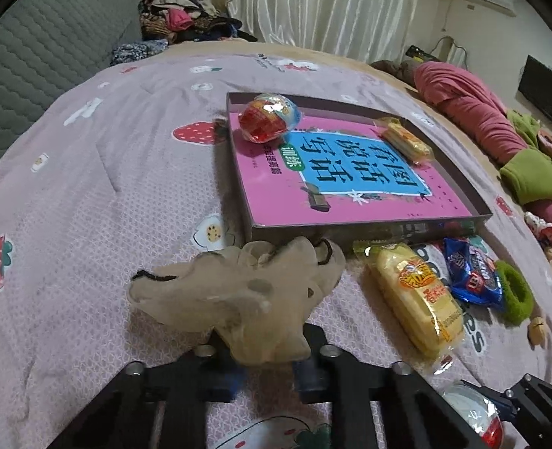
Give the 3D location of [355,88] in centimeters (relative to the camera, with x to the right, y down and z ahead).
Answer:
(19.2, -33.3, 47.9)

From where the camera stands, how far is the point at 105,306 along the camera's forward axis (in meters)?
0.102

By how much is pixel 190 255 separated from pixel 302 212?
0.090 meters

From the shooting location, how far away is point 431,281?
12.7 centimetres

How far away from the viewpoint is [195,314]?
0.265 feet

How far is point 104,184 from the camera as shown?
0.541ft

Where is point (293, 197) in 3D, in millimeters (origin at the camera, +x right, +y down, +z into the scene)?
(14, -22, 192)

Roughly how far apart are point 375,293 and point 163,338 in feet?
0.444

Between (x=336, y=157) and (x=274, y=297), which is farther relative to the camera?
(x=336, y=157)

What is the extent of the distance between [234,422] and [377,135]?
37.0 cm

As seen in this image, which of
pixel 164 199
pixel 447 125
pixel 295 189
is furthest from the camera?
pixel 447 125

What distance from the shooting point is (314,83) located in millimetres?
430

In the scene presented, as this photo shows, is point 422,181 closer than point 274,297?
No

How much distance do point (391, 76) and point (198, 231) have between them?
5.064ft

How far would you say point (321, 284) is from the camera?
0.304 feet

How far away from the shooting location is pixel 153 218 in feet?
0.497

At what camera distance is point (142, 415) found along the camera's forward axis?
0.044 metres

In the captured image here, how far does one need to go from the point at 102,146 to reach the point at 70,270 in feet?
0.529

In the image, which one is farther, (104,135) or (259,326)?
(104,135)

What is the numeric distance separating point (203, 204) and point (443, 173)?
1.060 ft

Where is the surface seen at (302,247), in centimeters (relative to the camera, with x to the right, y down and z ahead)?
(1.2, 1.0, 10.4)

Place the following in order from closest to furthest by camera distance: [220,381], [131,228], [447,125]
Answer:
[220,381]
[131,228]
[447,125]

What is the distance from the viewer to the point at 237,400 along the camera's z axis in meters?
0.087
